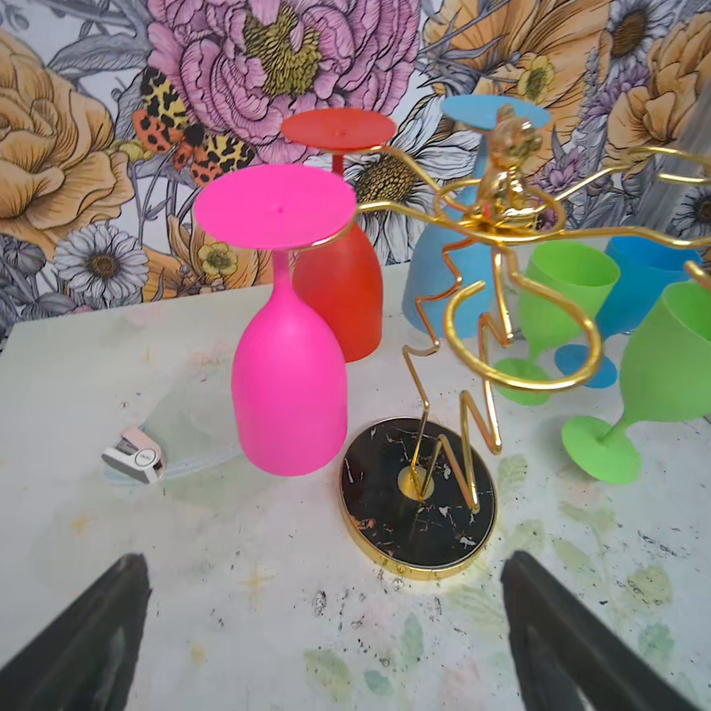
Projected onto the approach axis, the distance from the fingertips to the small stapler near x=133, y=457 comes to 27 centimeters.
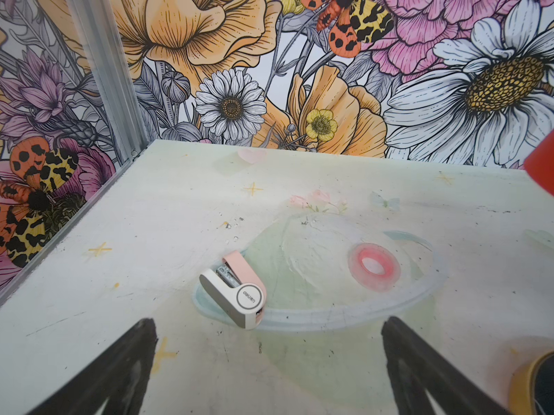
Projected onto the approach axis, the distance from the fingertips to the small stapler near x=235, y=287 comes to 9 centimeters.
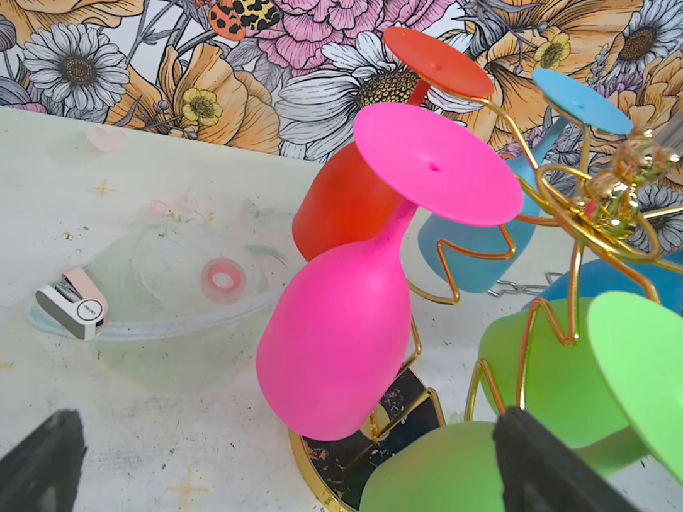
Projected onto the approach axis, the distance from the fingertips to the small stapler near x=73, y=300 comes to 24 centimeters.
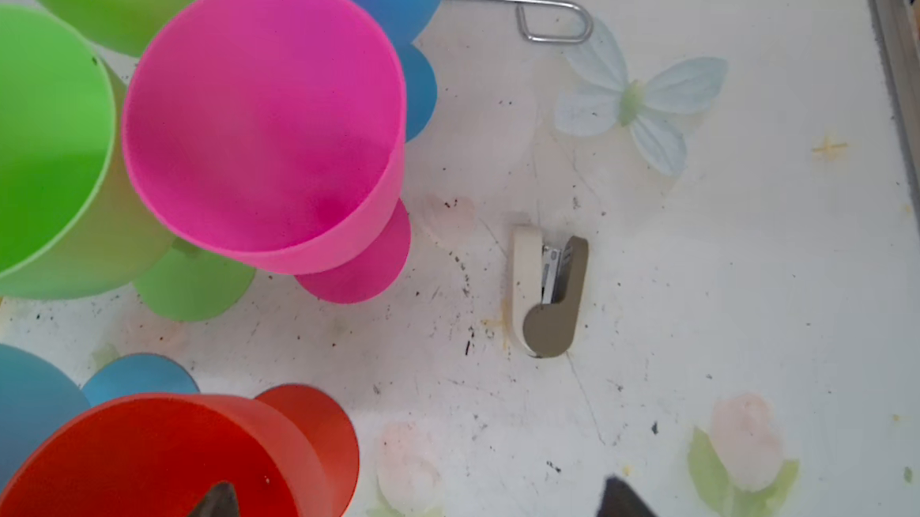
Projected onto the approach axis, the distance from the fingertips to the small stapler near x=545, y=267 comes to 18 centimeters.
